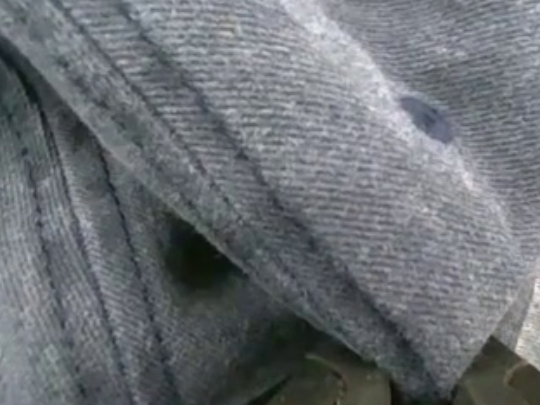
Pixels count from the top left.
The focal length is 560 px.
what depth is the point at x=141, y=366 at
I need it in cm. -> 9.0 centimeters
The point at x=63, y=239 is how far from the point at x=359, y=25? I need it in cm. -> 6.0 centimeters
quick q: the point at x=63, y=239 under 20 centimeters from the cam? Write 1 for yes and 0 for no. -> 1
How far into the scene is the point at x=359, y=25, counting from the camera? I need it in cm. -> 9.6 centimeters
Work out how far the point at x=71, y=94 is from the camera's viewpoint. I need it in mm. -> 82 millimeters
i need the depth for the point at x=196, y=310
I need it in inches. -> 3.7 inches
